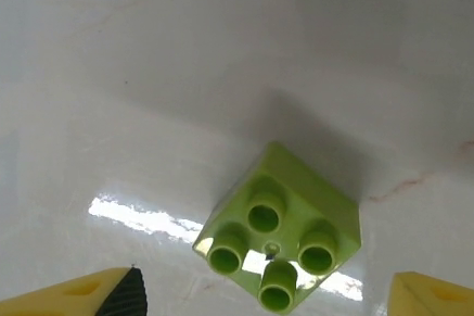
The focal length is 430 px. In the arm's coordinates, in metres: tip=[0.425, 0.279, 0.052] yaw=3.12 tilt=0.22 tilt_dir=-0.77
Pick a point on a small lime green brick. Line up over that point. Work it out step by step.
Small lime green brick: pixel (284, 228)
Where the gripper would land: (275, 249)
Gap right in the picture ≈ 0.002 m
Gap up in the picture ≈ 0.006 m
Picture right, in the arm's axes = (cos(yaw), sin(yaw)) = (cos(3.12), sin(3.12)) = (-1.000, 0.022)
Picture up, in the arm's axes = (-sin(yaw), cos(yaw)) = (-0.022, -1.000)
Move = gap right × picture right + gap up × picture up = 0.002 × (-1.000, 0.022) + 0.006 × (-0.022, -1.000) = (-0.002, -0.006) m
Target = tip + move = (0.425, 0.279) + (-0.002, -0.006) = (0.423, 0.273) m
Distance to move = √((-0.002)² + (-0.006)²) = 0.006 m
Lined up before moving (within 0.02 m)? 0.006 < 0.02, so yes
